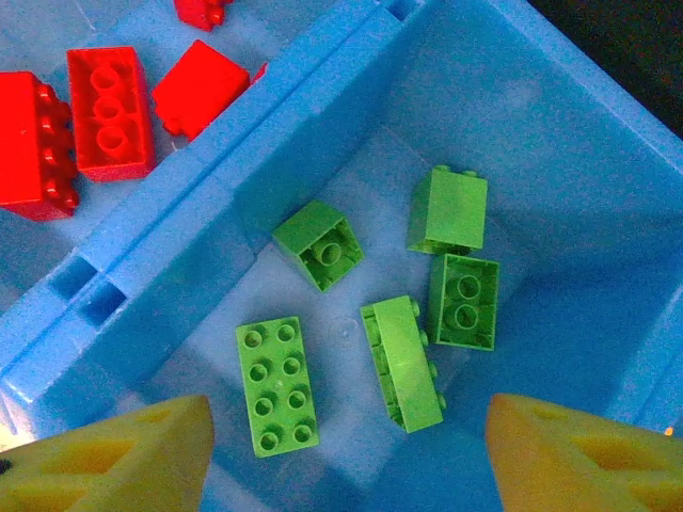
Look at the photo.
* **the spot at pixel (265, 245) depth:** 228 mm.
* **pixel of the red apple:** No red apple in view.
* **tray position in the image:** (267, 118)
